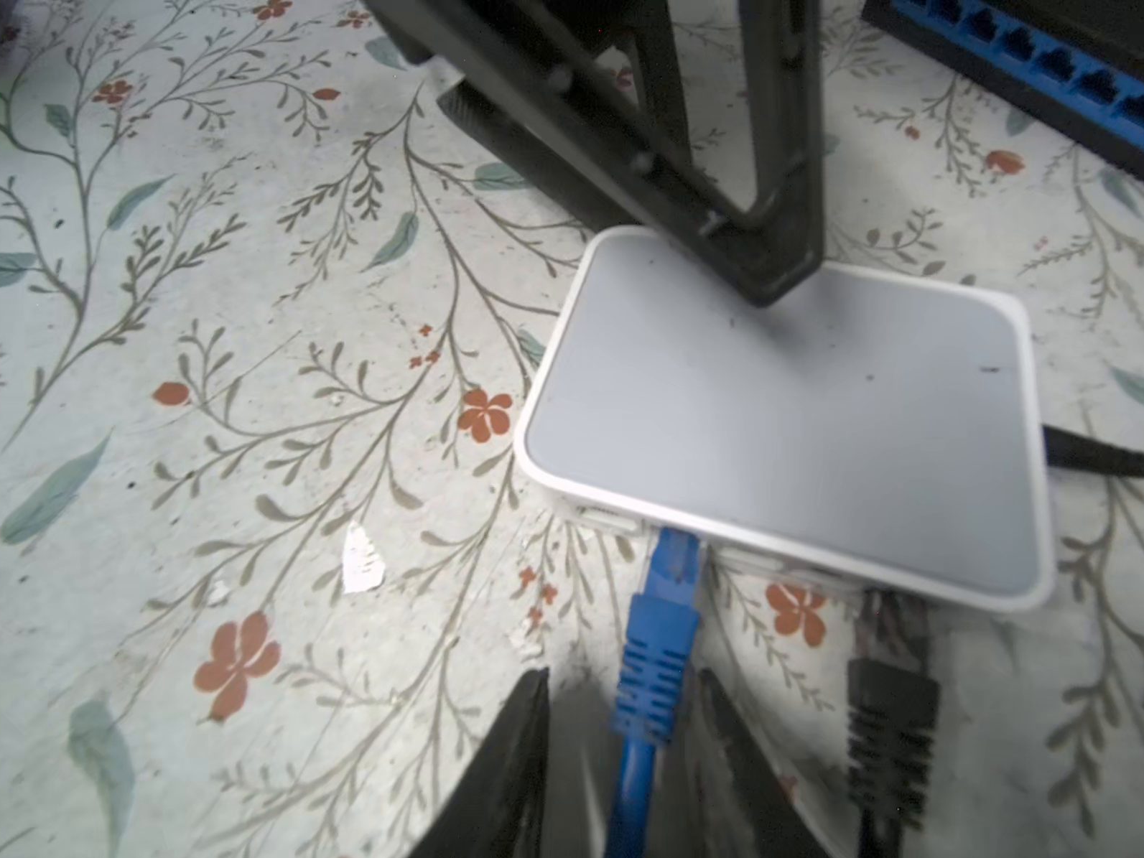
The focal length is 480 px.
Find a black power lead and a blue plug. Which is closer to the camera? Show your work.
Black power lead: pixel (1088, 457), depth ≈ 11.1 cm
Blue plug: pixel (661, 619), depth ≈ 8.8 cm
Compare the depths: 8.8 < 11.1
Answer: blue plug
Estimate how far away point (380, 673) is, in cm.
10.4
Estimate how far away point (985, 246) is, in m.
0.15
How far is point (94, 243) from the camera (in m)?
0.17
